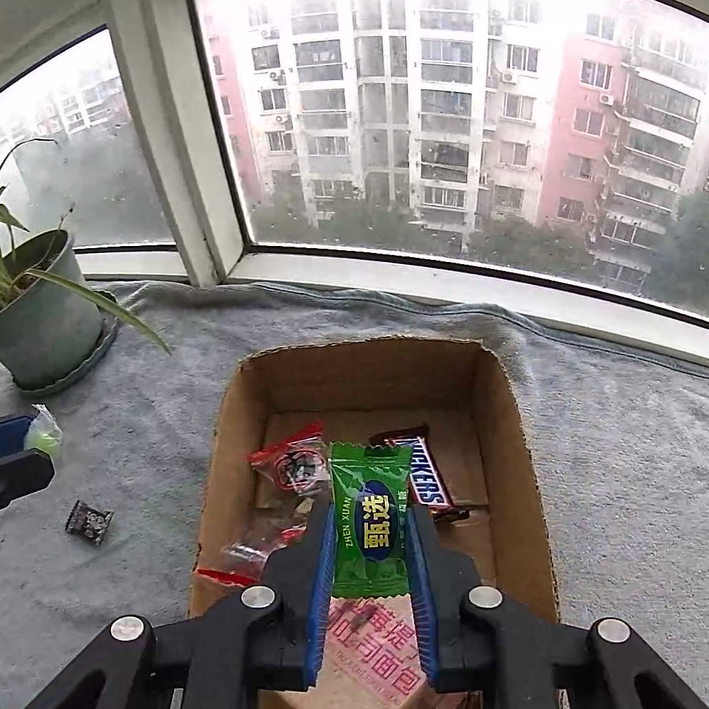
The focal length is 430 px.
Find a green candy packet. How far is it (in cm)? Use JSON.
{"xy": [368, 477], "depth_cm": 12.3}
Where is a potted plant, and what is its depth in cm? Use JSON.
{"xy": [25, 302], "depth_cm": 27.7}
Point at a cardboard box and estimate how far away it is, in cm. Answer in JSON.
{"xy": [360, 390], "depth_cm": 29.8}
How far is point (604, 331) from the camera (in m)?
0.338
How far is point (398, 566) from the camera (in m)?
0.119
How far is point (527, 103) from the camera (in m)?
0.241
